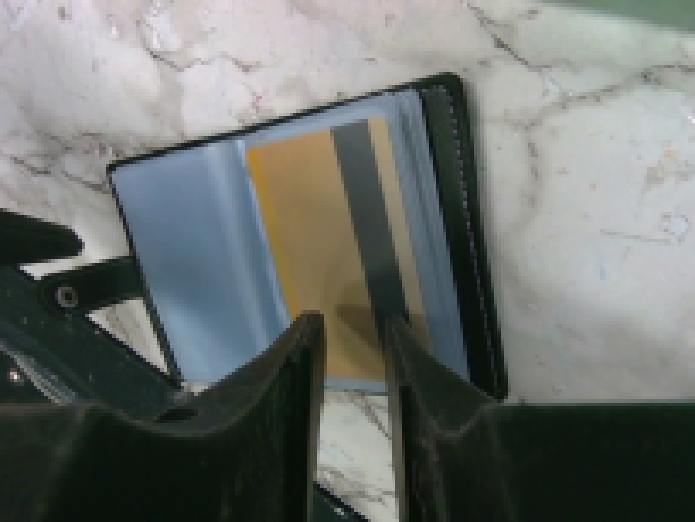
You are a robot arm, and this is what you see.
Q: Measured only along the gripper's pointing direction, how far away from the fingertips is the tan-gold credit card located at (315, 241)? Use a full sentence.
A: For the fingertips to be even with the tan-gold credit card located at (315, 241), the arm must advance 2.4 cm.
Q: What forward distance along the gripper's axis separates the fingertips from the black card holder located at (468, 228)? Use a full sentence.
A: Looking down the gripper's axis, the fingertips are behind the black card holder located at (468, 228) by 1.4 cm.
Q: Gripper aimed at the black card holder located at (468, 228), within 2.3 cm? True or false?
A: false
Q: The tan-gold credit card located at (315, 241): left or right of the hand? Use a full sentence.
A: Horizontally, the tan-gold credit card located at (315, 241) is offset from the gripper to the left.
